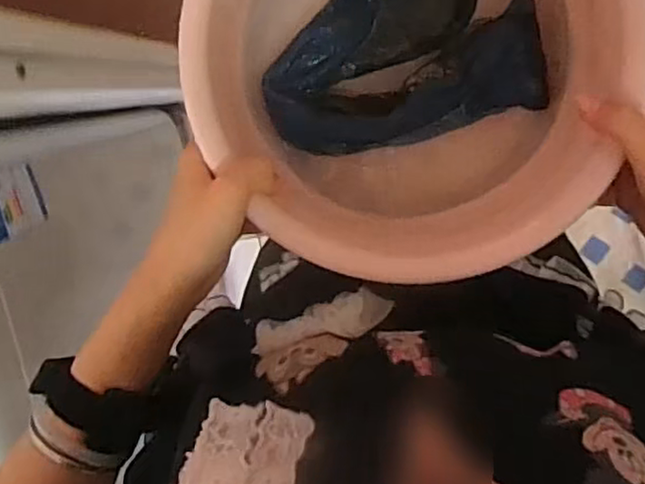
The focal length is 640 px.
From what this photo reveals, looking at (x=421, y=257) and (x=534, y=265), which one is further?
(x=534, y=265)

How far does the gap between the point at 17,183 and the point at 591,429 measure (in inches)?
22.85

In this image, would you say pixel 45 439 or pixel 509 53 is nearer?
pixel 45 439

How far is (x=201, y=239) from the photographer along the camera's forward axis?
34.7 cm

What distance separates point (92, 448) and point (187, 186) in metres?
0.15

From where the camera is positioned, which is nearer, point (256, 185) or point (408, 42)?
point (256, 185)

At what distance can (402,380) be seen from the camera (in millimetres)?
319

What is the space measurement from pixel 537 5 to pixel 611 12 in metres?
0.06

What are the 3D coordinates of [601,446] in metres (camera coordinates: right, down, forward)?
(0.114, 0.082, 0.279)

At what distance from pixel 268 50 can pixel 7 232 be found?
35.3cm

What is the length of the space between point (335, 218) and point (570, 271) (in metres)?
0.20

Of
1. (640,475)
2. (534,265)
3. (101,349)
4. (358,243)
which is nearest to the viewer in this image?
(640,475)

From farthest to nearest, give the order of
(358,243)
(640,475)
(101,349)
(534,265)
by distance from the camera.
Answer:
(534,265) → (358,243) → (101,349) → (640,475)

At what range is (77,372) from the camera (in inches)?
13.80

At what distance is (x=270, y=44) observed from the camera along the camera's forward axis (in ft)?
1.42

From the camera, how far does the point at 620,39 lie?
347 mm

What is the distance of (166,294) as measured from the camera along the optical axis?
13.77 inches

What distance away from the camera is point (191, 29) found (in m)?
0.35

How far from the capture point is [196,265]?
352 millimetres

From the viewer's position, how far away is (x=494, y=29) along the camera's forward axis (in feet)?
1.29

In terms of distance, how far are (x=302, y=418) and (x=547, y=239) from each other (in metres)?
0.17

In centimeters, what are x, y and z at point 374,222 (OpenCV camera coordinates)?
(3.2, -1.3, 40.3)

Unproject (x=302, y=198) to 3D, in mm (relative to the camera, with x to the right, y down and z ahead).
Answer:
(-13, -29, 414)
